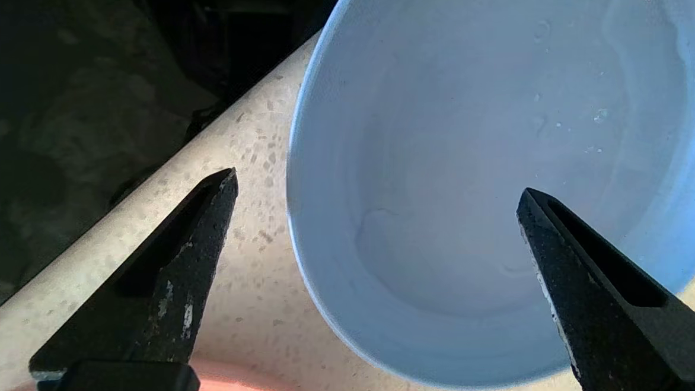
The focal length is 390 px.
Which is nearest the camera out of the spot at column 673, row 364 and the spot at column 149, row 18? spot at column 673, row 364
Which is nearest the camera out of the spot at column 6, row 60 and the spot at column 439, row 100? spot at column 6, row 60
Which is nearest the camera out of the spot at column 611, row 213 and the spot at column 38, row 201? spot at column 38, row 201
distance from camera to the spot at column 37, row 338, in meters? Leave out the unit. 0.140
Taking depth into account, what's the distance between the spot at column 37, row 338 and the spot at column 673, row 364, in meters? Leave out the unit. 0.188
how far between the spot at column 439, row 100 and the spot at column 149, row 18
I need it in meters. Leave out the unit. 0.103
